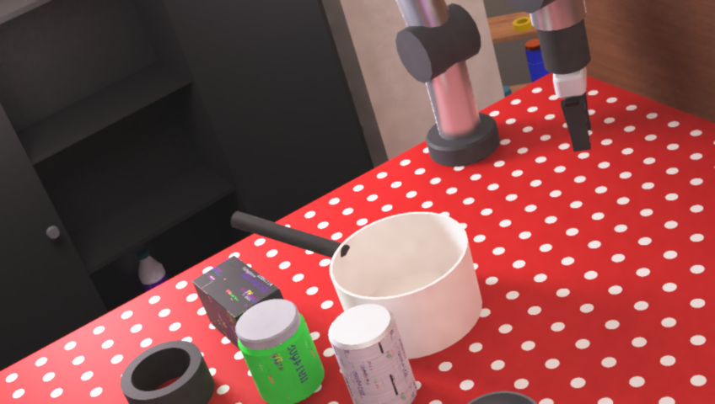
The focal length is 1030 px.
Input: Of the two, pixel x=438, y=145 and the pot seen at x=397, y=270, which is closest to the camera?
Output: The pot seen at x=397, y=270
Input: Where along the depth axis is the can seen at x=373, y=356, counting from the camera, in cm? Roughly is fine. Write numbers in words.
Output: One hundred nine centimetres
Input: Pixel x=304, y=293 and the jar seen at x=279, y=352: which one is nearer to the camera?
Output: The jar seen at x=279, y=352
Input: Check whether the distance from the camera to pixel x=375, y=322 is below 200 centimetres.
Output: Yes
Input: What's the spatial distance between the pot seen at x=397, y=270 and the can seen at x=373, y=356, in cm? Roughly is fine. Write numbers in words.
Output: Twenty-six centimetres
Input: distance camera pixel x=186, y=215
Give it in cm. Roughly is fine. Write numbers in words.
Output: Two hundred forty-two centimetres
